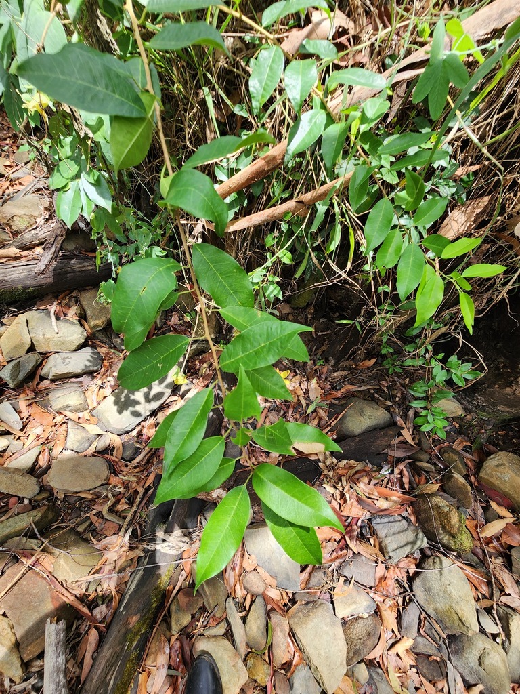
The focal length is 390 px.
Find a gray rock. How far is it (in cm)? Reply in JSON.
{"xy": [445, 596], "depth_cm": 82.9}
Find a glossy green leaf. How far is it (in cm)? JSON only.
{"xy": [83, 81], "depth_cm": 30.2}
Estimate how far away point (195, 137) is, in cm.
67.0
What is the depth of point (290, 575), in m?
0.85
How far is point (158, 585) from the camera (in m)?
0.77
